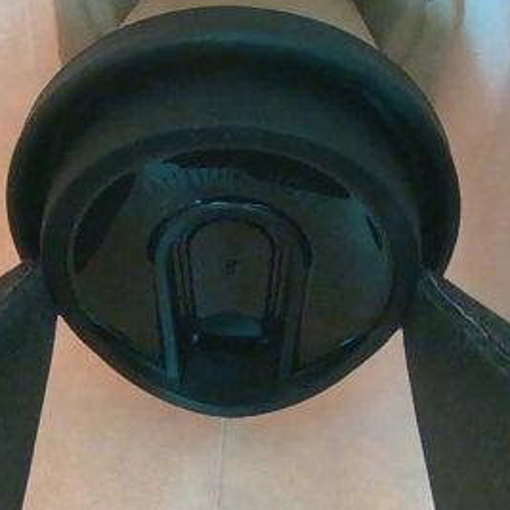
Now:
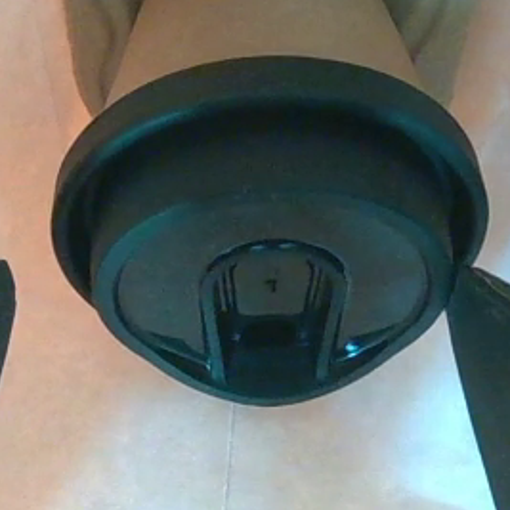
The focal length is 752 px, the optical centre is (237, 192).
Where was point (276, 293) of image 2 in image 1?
moved
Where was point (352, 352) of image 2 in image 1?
moved
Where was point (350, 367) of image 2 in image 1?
moved
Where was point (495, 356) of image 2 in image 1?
on the gripper
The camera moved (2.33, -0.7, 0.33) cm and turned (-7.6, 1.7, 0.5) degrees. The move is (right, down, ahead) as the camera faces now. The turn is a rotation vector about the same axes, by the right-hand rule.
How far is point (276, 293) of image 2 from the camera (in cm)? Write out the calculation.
In image 1: it moved, so can't triangulate
Depth by eye ≈ 12.6 cm
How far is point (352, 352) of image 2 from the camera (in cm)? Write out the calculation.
In image 1: it moved, so can't triangulate
Depth by eye ≈ 13.7 cm
